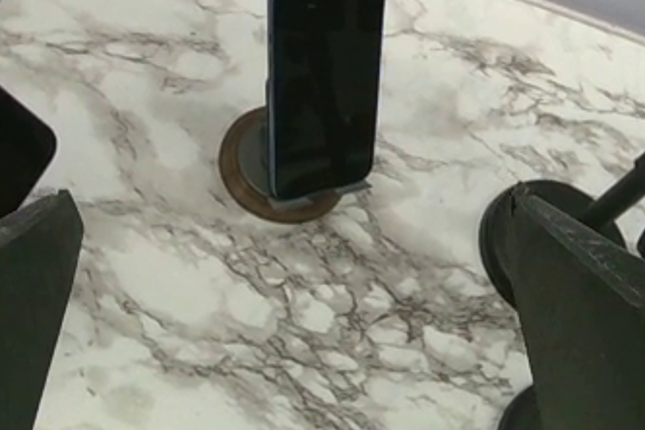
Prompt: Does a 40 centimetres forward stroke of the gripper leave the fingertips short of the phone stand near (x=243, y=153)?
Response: no

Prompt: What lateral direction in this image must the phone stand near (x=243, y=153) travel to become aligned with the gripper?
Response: right

